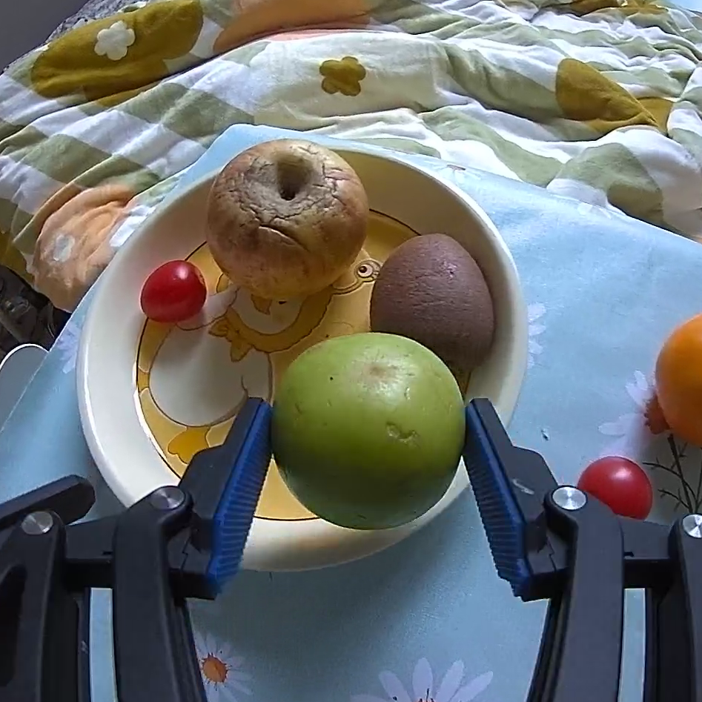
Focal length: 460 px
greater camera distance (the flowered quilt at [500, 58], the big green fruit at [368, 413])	the flowered quilt
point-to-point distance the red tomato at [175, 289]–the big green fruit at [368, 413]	14 cm
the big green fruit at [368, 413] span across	5 cm
